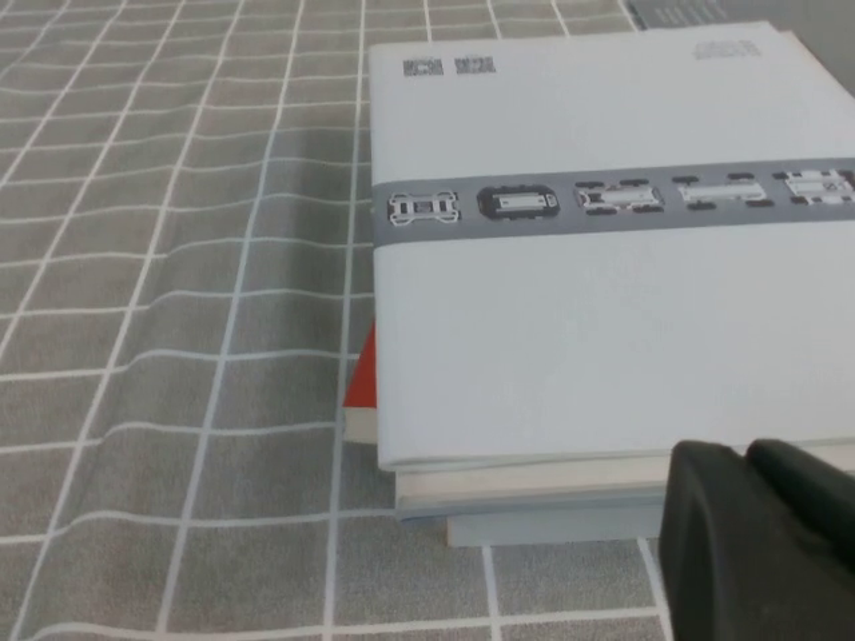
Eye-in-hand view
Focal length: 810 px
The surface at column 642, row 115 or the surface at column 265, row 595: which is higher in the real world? surface at column 642, row 115
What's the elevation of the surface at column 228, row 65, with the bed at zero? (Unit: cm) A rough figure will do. 0
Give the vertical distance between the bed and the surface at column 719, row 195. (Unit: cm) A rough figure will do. 5
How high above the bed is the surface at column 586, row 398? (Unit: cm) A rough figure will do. 5
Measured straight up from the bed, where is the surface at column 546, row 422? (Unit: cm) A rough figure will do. 5
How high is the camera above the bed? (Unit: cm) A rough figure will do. 21
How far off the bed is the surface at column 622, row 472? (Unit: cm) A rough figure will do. 5
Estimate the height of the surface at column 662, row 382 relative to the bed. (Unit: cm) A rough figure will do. 5
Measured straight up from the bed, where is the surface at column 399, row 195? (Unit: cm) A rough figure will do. 5
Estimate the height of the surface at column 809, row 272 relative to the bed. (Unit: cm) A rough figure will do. 5
